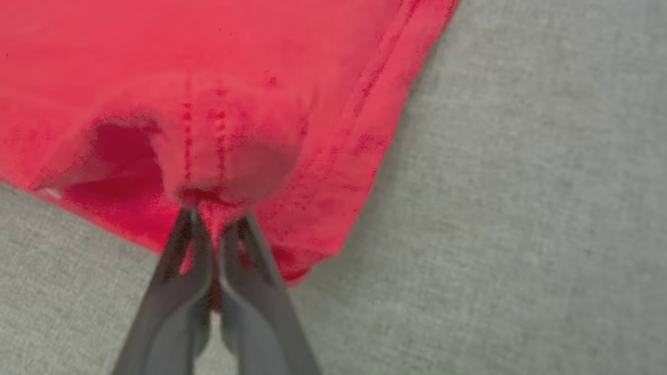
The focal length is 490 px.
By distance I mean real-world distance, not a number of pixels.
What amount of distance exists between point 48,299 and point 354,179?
0.351 feet

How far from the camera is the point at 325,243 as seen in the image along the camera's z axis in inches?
5.98

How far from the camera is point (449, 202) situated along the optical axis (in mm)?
164

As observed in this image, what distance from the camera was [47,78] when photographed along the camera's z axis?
168 millimetres

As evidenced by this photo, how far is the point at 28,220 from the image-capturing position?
0.151m

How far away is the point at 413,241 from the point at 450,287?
0.054 ft

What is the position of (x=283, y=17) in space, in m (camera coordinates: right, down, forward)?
(-0.019, -0.066, 0.187)

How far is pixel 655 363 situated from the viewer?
0.149 meters

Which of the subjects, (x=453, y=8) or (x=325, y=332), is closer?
(x=325, y=332)

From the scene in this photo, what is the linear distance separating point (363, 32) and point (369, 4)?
0.014m

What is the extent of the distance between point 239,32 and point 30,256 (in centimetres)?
11.3

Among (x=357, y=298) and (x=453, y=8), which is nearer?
(x=357, y=298)

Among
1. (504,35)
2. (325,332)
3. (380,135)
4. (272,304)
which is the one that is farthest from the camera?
(504,35)

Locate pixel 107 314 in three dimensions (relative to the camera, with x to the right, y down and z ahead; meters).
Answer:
(-0.070, 0.040, 0.141)

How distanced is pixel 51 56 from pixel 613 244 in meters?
0.204

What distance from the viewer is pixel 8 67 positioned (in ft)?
0.556

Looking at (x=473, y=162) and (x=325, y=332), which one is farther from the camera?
(x=473, y=162)

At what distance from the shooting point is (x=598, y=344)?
0.150 m

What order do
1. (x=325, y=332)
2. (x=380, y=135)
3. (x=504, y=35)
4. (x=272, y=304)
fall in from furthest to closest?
(x=504, y=35), (x=380, y=135), (x=325, y=332), (x=272, y=304)

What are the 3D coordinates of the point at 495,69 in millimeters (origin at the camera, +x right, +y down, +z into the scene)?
(55, -42, 188)

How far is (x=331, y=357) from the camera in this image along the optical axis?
0.463 feet

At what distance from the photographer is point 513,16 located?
0.201m

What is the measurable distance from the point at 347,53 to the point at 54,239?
12.3cm
